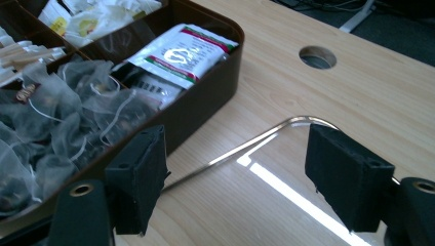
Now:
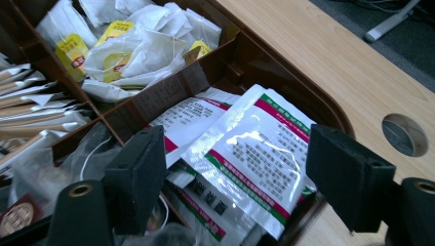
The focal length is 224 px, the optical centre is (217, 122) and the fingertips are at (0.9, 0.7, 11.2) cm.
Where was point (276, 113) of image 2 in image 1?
[192, 33]
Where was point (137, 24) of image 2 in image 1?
[100, 2]
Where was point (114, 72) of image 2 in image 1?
[87, 33]
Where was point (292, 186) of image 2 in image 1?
[200, 63]
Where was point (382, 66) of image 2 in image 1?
[309, 23]
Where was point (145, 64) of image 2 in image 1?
[108, 26]
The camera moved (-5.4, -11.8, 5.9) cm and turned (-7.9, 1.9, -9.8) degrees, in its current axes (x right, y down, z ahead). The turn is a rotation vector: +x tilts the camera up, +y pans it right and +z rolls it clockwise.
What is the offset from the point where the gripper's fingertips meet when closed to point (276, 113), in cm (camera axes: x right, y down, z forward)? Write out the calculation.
In image 1: (192, 33)
Lens distortion: small
Without the rotation = (192, 33) rotated by (7.9, -1.9, 9.8) degrees = (202, -9)
Parallax in y = -9 - 113 = -122 px
Pixels from centre = -9 - 122 = -131 px
Depth = (focal length × move down - pixels from centre × move ahead) / parallax = (224 × (-11.8) - (-131) × 5.9) / (-122) = (-2643.2 - (-772.9)) / (-122) = -1870.3 / (-122) = 15.3 cm
Right of the camera = (x - centre x) × depth / focal length = (276 - 217) × 15.3 / 224 = 4.0 cm
Down from the camera = (y - centre y) × depth / focal length = (113 - 122) × 15.3 / 224 = -0.6 cm
Offset = (right, down, depth) - fingertips = (4.0, -0.6, 15.3) - (0.9, 0.7, 11.2) = (3.1, -1.3, 4.1) cm
If I closed now, would that point be between the fingertips? no
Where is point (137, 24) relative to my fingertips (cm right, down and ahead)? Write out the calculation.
In image 1: (100, 2)
Lens distortion: small
Without the rotation = (100, 2) rotated by (7.9, -1.9, 9.8) degrees = (106, -66)
Parallax in y = -66 - 24 = -90 px
Pixels from centre = -66 - 122 = -188 px
Depth = (focal length × move down - pixels from centre × move ahead) / parallax = (224 × (-11.8) - (-188) × 5.9) / (-90) = (-2643.2 - (-1109.2)) / (-90) = -1534 / (-90) = 17.0 cm
Right of the camera ≈ -6.1 cm
Down from the camera ≈ -7.6 cm
Offset = (right, down, depth) - fingertips = (-6.1, -7.6, 17.0) - (0.9, 0.7, 11.2) = (-7.0, -8.3, 5.8) cm
If I closed now, would that point be between the fingertips? no
